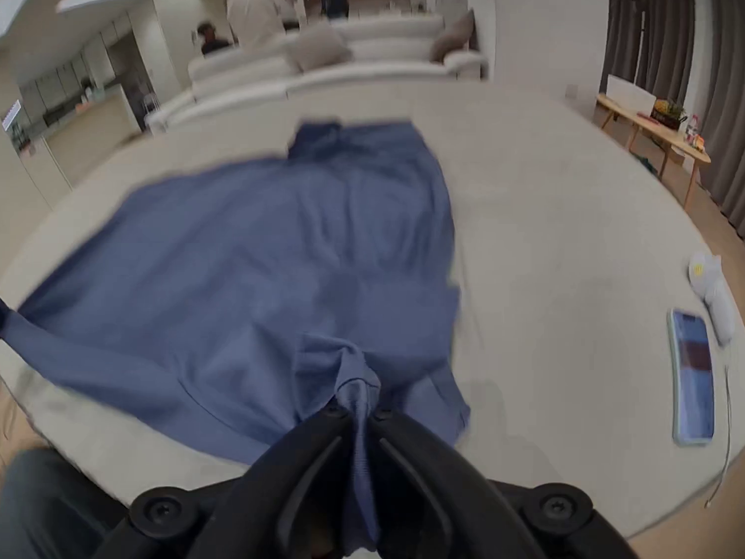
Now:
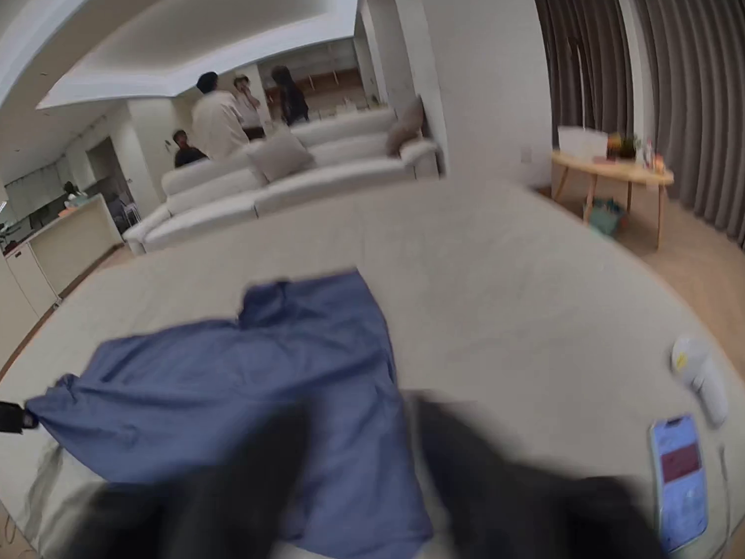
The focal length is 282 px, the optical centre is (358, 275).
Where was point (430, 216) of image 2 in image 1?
[477, 104]
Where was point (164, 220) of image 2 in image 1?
[188, 105]
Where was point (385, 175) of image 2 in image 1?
[427, 76]
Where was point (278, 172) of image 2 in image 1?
[313, 62]
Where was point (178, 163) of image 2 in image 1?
[206, 51]
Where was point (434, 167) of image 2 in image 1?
[478, 77]
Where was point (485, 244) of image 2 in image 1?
[529, 133]
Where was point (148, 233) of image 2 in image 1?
[171, 117]
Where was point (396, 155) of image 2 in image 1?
[440, 61]
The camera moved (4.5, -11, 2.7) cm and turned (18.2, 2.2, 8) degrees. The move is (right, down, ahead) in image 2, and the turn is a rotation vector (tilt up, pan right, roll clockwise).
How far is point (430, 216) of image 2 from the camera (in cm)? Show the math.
Match in image 1: (477, 104)
Lens distortion: too large to triangulate
Estimated depth ≈ 66.4 cm
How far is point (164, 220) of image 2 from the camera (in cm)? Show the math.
Match in image 1: (188, 105)
Lens distortion: too large to triangulate
Estimated depth ≈ 225.1 cm
